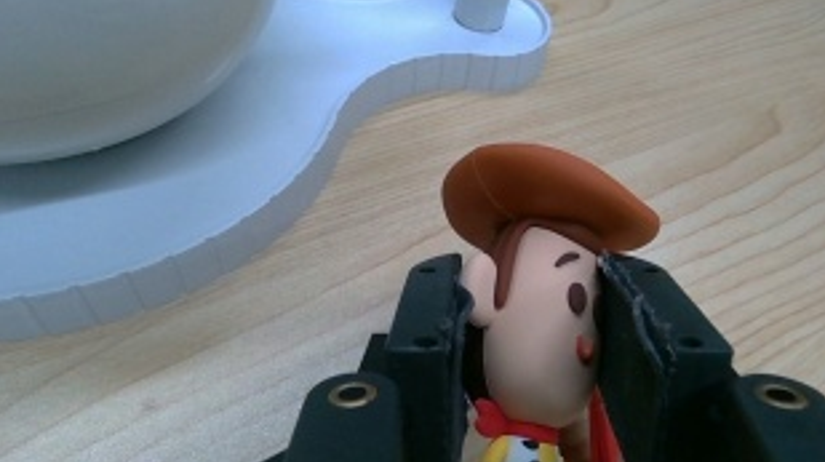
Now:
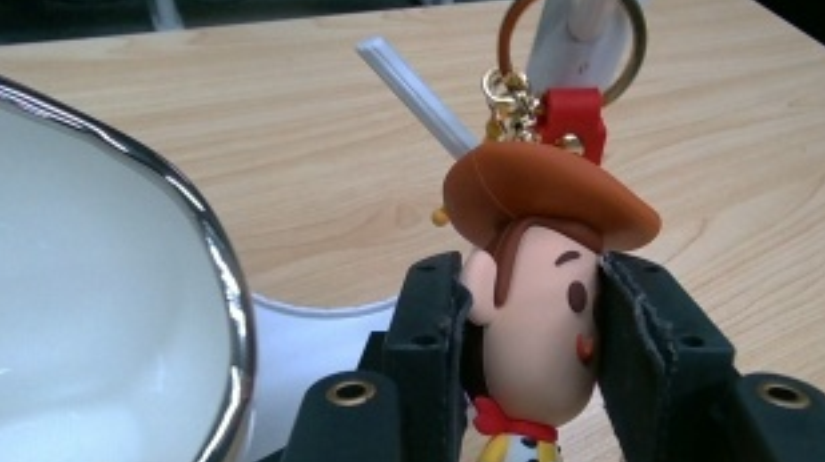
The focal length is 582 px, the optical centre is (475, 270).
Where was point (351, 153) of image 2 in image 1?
out of view
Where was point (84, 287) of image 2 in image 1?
out of view
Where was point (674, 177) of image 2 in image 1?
out of view
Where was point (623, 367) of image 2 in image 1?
on the gripper
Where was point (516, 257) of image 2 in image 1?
moved
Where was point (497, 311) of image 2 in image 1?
moved
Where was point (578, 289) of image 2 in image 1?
moved
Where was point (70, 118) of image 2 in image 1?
out of view
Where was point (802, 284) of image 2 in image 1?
[785, 31]
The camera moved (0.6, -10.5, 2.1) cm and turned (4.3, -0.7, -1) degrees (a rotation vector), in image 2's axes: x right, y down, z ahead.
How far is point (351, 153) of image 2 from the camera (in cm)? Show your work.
Match in image 1: out of view, so can't triangulate
Depth by eye ~ 28.4 cm
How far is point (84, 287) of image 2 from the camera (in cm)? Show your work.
Match in image 1: out of view, so can't triangulate
Depth by eye ~ 15.5 cm
